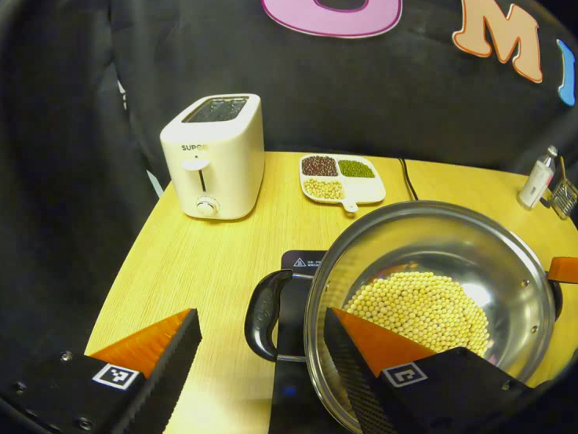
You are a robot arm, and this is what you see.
[INFO] measured depth of the spot at (x=86, y=198): 43cm.
[INFO] camera range to the spot at (x=337, y=218): 40cm.
[INFO] depth to the spot at (x=128, y=226): 58cm.
[INFO] depth reading for the spot at (x=296, y=193): 44cm.
[INFO] 3D distance between the spot at (x=337, y=218) and the spot at (x=296, y=193): 9cm.
[INFO] the spot at (x=177, y=46) depth (from camera): 36cm.
[INFO] the spot at (x=144, y=67) distance from viewpoint: 38cm.
[INFO] estimated 3D distance, the spot at (x=177, y=46) to the spot at (x=144, y=67): 10cm.
